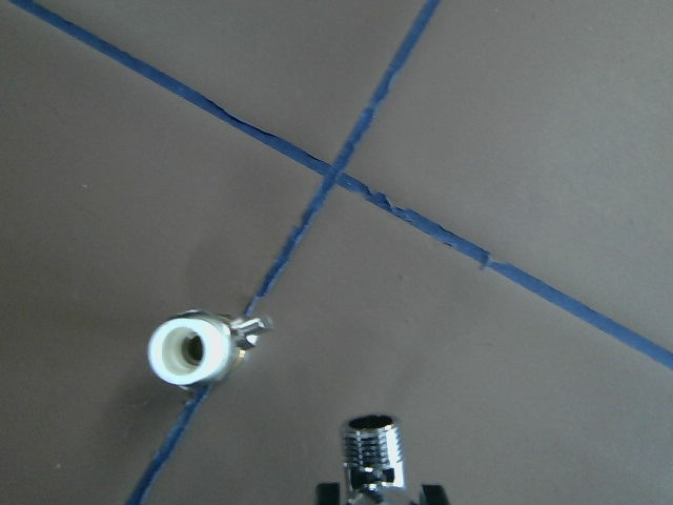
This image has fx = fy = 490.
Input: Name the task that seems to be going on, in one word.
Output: Assembly
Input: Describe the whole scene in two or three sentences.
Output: A plain grey-brown surface is marked with two blue lines that cross each other. A white, ring-ended fitting with a small metal piece sticking out of its side sits on one of the lines. A shiny threaded metal cylinder is at the bottom edge, between two dark tips.
Input: How far off is pixel x=504, y=64 from whoever took this picture? Roughly is fine. Use a full sentence.
Output: From the lens, pixel x=504, y=64 is about 369 mm away.
Input: Checking: how far is the pipe seen at x=372, y=450 from my camera right now? Roughly is fine. Use a full sentence.
Output: The photo places the pipe seen at x=372, y=450 at a depth of 160 mm.
Input: Measure how far pixel x=48, y=278 and the pipe seen at x=372, y=450 are from each other. Roughly is fine. Use a full sentence.
Output: The real-world distance between pixel x=48, y=278 and the pipe seen at x=372, y=450 is approximately 294 mm.
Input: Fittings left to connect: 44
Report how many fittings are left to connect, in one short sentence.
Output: There are 44 fittings left to connect.
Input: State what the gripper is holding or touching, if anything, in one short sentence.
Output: The gripper appears to be holding a shiny metal cylinder with a threaded end.
